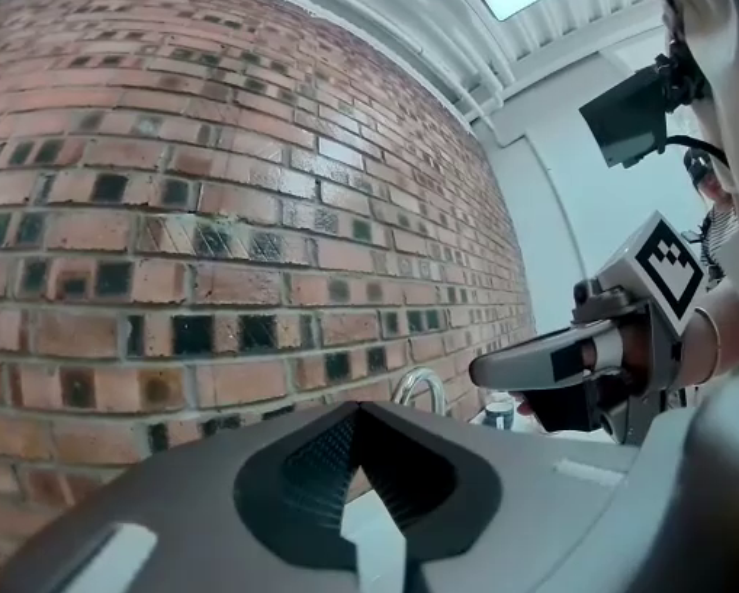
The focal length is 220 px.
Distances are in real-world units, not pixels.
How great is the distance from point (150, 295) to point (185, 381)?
0.105 m

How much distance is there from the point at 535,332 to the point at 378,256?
1.356 m

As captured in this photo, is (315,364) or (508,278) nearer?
(315,364)

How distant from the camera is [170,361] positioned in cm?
18.2

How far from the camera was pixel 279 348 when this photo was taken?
0.886 feet

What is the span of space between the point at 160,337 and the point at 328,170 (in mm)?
386

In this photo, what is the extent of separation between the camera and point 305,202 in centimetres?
33.7

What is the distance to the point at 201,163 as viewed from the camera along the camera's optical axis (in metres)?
0.232

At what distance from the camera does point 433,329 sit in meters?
0.498

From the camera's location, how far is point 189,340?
20.0 centimetres

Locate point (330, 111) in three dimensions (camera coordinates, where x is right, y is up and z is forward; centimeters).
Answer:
(-8.5, 44.1, 42.5)

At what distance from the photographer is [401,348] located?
41.9 centimetres

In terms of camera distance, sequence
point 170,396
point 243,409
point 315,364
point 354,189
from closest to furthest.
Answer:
1. point 170,396
2. point 243,409
3. point 315,364
4. point 354,189

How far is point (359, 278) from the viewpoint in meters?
0.382

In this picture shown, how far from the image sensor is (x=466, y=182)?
3.000ft

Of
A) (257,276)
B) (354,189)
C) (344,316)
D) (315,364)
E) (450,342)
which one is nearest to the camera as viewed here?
(257,276)

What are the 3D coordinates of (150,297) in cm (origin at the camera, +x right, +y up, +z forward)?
(-24.3, 0.0, 17.8)

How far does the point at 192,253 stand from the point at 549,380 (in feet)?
1.191

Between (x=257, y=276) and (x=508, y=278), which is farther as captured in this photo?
(x=508, y=278)

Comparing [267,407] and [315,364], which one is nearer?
[267,407]

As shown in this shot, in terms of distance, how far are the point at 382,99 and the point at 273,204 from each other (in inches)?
25.74

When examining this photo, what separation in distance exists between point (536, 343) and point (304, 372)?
26.7 cm

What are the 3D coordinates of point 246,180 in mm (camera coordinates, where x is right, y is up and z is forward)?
(-181, 173, 275)
